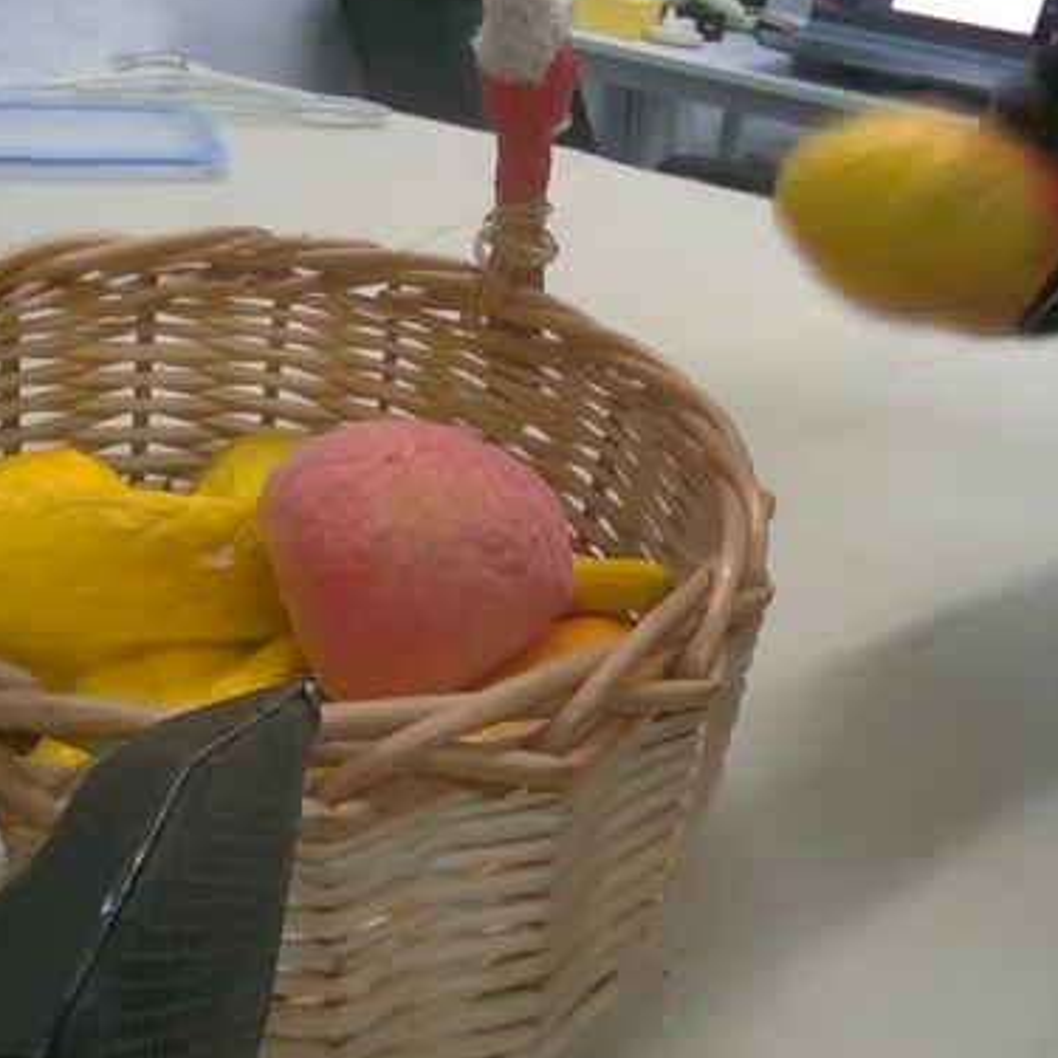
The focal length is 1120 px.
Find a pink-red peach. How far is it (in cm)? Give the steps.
Pixel: (418, 545)
Opposite edges: (283, 591), (560, 512)
Span in the image = sqrt((560 - 283)**2 + (591 - 512)**2) = 288 px
Physical span ~ 5.7 cm
Distance = focal length * physical span / span in the image = 1120 * 5.7 / 288 = 22.2 cm
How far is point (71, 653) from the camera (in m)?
0.209
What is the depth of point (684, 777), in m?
0.177
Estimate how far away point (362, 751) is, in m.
0.134
